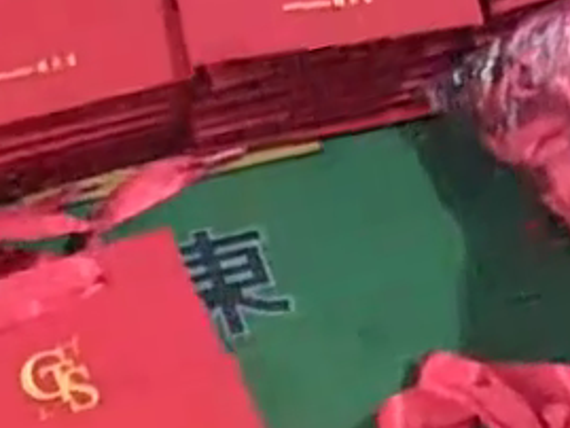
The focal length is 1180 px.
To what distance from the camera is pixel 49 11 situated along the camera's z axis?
529 mm

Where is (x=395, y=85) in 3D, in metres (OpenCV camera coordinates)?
(0.055, -0.064, 0.594)

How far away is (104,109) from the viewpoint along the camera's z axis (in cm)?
53.3

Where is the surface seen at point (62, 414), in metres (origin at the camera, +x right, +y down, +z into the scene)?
(-0.091, 0.082, 0.484)

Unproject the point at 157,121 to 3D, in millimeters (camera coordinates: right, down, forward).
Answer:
(-59, -43, 547)

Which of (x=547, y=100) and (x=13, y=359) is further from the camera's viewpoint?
(x=547, y=100)

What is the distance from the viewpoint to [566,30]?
1.771 ft

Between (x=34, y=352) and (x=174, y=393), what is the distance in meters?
0.061

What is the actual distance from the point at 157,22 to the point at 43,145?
76 mm

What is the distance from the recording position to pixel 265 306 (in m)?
0.543

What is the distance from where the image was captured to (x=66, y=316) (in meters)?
0.501

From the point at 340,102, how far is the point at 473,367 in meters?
0.152

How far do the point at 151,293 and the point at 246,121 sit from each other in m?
0.107

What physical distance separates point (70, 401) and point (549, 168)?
239 millimetres

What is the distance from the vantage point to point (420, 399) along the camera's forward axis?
0.492 m

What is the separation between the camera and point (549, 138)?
0.544 meters

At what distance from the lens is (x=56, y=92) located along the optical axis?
52.4 centimetres

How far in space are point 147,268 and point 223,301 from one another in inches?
1.65

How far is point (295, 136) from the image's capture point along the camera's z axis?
1.940 ft
